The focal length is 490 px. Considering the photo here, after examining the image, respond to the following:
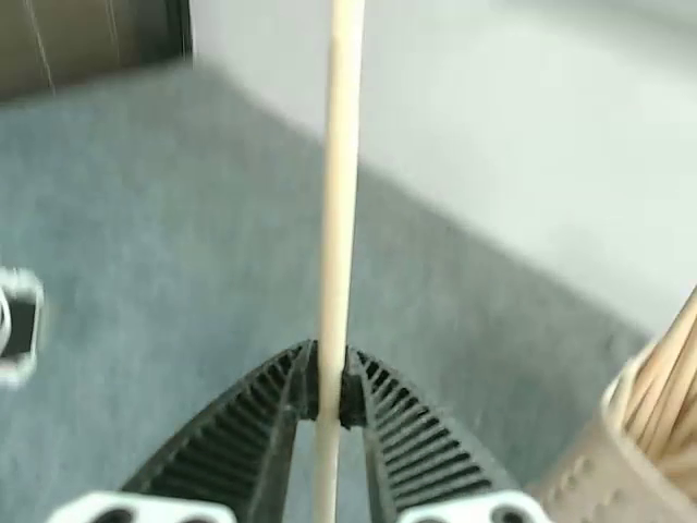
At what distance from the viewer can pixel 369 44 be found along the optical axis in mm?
494

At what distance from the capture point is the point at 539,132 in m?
0.428

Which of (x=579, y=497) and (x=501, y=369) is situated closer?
(x=579, y=497)

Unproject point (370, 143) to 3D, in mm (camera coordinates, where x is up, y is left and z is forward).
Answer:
(135, -11, 557)

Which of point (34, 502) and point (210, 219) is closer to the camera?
point (34, 502)

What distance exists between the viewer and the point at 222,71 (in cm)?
68.6

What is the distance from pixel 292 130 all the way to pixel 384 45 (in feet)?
0.667

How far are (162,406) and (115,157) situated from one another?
1.074 ft

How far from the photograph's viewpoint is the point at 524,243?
0.491 m

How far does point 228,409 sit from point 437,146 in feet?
1.455

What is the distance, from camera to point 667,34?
0.334 metres

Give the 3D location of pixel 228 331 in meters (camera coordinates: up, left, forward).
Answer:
(-0.056, 0.108, 0.400)

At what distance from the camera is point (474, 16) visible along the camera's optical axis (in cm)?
41.5

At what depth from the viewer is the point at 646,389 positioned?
8.94 inches

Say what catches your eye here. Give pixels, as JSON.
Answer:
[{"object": "slim round wooden chopstick", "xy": [345, 163]}]

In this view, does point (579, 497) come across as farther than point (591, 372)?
No

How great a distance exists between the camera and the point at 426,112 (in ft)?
1.612

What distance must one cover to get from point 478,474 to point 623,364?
1.367ft
